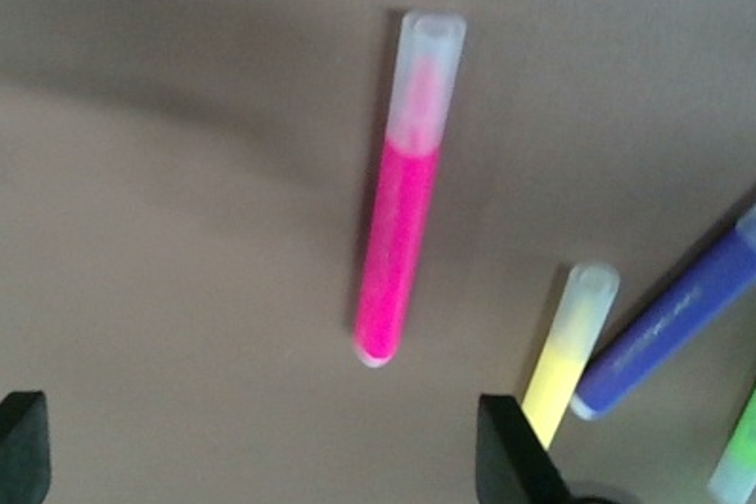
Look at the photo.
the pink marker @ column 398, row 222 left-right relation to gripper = right
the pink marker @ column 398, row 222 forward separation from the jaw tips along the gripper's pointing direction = 53mm
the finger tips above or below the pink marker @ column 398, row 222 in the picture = below
